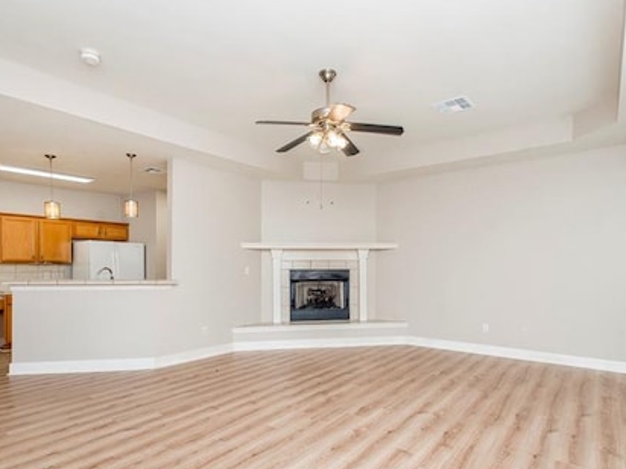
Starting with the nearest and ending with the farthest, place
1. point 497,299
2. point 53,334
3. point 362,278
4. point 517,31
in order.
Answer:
point 517,31 → point 53,334 → point 497,299 → point 362,278

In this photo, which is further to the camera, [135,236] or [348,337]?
[135,236]

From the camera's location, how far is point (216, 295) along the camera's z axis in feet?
19.2

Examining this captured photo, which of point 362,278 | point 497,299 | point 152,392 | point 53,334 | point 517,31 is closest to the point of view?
point 517,31

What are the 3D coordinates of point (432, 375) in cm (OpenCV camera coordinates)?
(132, 158, 467)

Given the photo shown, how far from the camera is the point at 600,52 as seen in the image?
3.44 meters

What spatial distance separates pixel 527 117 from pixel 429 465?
13.0 ft

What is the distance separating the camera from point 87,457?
8.33ft

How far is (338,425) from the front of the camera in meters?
3.14

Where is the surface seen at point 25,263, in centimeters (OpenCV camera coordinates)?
(-475, 49, 678)

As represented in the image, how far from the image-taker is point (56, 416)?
3.26 metres

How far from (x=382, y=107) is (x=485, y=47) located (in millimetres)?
1279

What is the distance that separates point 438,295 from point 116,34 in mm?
5167

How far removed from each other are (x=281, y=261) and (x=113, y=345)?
278 centimetres

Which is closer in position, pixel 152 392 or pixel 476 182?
pixel 152 392

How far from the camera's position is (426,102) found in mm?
4423

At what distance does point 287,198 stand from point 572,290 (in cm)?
413

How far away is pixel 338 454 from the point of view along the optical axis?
2.64 meters

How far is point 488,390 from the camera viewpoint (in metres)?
4.12

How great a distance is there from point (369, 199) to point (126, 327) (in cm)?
421

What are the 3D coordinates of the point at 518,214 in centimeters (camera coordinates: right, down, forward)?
(270, -24, 575)

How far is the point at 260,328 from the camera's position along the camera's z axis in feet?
20.3

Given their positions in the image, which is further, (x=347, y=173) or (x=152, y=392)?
(x=347, y=173)
